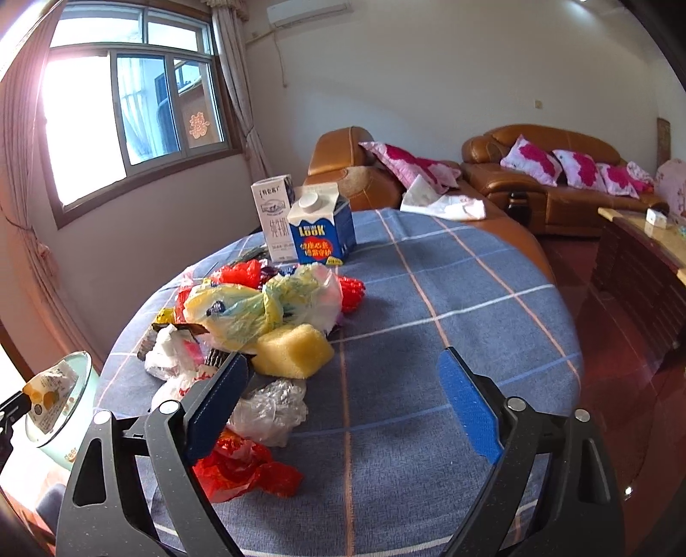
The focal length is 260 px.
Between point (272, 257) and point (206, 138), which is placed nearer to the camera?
point (272, 257)

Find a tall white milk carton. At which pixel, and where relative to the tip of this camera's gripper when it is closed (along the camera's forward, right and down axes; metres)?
[274,218], offset (0.253, -0.099, -0.131)

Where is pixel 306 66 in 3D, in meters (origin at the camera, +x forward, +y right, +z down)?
(1.934, -0.316, -2.094)

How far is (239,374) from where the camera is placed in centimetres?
10.0

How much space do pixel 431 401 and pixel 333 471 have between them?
81mm

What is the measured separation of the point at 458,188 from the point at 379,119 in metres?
1.169

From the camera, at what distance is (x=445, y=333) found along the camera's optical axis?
214mm

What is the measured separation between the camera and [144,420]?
0.202 ft

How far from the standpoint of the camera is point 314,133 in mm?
2279

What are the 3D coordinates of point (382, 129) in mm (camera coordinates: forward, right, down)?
(2176, 408, -1430)

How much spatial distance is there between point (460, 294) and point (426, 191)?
3.731 feet

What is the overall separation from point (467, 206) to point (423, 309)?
0.952 m

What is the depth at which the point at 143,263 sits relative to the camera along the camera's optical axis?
47.81 inches

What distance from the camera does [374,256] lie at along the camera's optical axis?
14.44 inches

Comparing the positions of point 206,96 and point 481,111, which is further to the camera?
point 481,111

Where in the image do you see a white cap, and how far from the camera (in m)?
(309,202), 0.340 m

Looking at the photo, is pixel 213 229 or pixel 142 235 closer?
pixel 142 235

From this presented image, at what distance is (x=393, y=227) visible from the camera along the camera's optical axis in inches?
17.08

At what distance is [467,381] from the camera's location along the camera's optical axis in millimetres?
84
